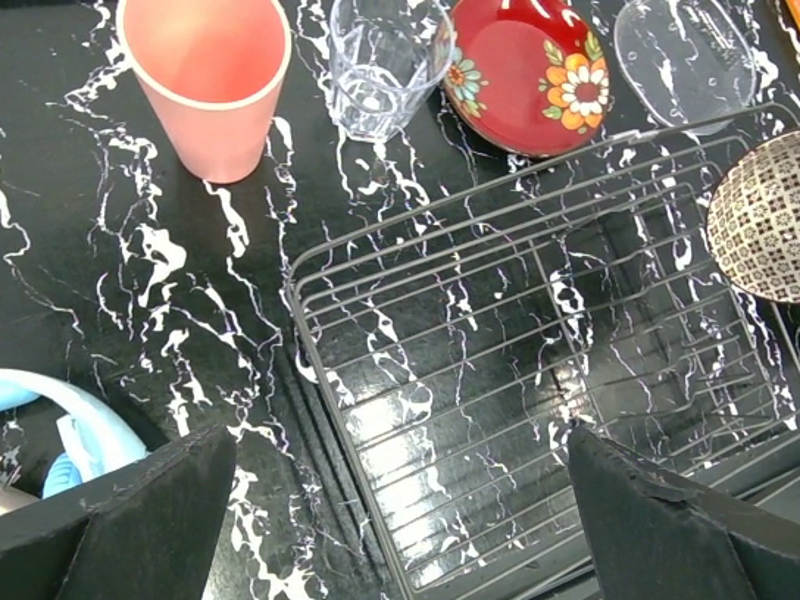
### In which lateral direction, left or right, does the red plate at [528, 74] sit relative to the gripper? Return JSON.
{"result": "right"}

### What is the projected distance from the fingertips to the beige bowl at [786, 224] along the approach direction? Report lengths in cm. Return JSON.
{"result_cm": 22.6}

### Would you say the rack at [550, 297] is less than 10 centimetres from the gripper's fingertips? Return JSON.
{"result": false}

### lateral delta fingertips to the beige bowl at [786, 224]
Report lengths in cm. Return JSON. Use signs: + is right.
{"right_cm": 24.5}

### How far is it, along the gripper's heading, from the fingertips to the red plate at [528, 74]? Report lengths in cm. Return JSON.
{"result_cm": 42.5}

